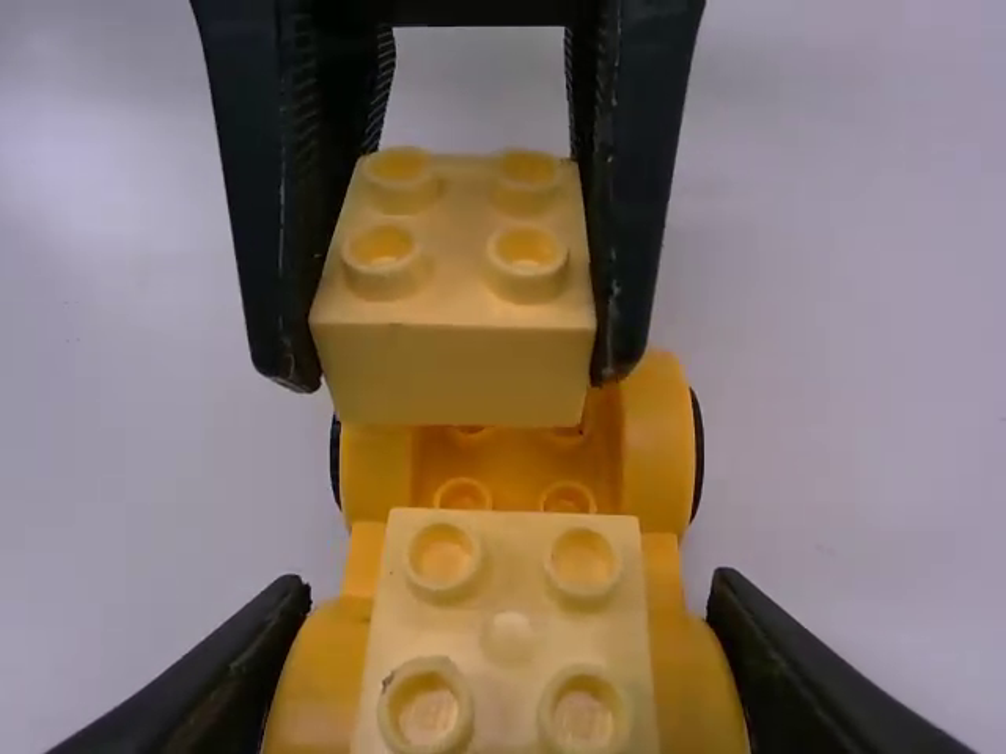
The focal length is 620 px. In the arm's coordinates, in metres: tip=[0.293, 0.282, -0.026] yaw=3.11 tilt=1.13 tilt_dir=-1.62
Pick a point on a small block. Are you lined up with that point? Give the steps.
Small block: pixel (506, 638)
Going straight down, the gripper lands at: (509, 610)
Gap right in the picture ≈ -0.001 m
Gap up in the picture ≈ -0.012 m
Picture right, in the arm's axes = (cos(yaw), sin(yaw)) = (cos(3.11), sin(3.11)) = (-1.000, 0.032)
Picture up, in the arm's axes = (-sin(yaw), cos(yaw)) = (-0.032, -1.000)
Move = gap right * picture right + gap up * picture up = -0.001 * (-1.000, 0.032) + (-0.012) * (-0.032, -1.000) = (0.001, 0.012) m
New position = tip + move = (0.293, 0.282) + (0.001, 0.012) = (0.294, 0.294) m
Length of the move = sqrt(0.001^2 + 0.012^2) = 0.012 m
Lined up (within 0.02 m)? 0.012 < 0.02, so yes
